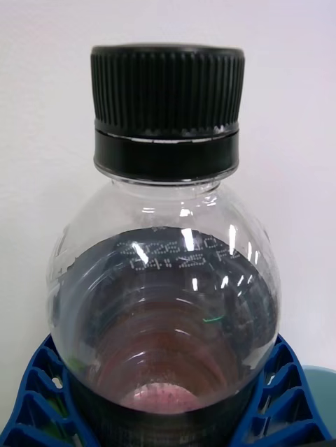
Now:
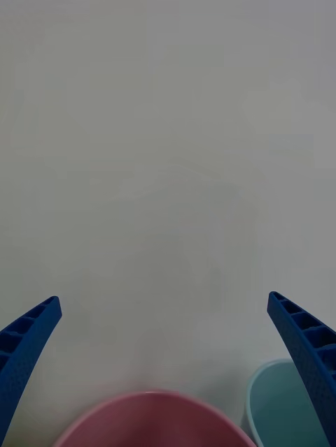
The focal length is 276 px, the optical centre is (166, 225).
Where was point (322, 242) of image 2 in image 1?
out of view
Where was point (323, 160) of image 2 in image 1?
out of view
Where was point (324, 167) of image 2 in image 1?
out of view
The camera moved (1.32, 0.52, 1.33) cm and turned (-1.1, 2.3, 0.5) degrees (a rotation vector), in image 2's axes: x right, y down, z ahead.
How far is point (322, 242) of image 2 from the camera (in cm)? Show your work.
Same point in image 1: out of view, so can't triangulate
Estimated depth ≈ 34.6 cm
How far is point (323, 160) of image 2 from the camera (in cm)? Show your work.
Same point in image 1: out of view, so can't triangulate
Estimated depth ≈ 32.6 cm
